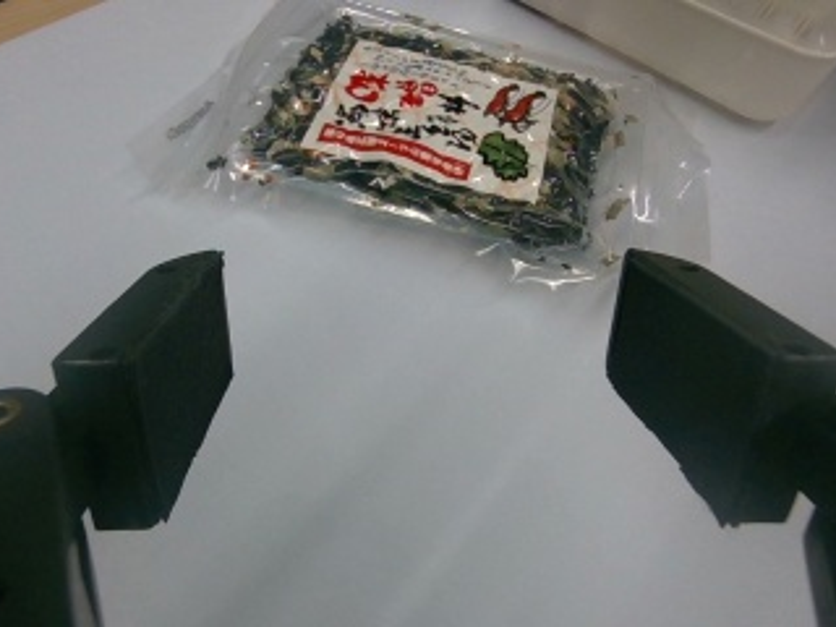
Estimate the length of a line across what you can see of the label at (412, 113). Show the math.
Actual size ≈ 11.6 cm
Endpoints: (330, 93), (543, 146)
Size in pixels = sqrt((543 - 330)^2 + (146 - 93)^2) = 219 px
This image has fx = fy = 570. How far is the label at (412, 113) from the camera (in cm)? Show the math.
Distance from the camera = focal length * actual size / size in pixels = 570 * 11.6 / 219 = 30.2 cm
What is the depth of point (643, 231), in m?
0.287
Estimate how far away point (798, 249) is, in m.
0.291
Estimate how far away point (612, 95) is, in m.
0.332
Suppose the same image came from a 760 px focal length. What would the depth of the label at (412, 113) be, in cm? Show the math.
Distance from the camera = focal length * actual size / size in pixels = 760 * 11.6 / 219 = 40.3 cm
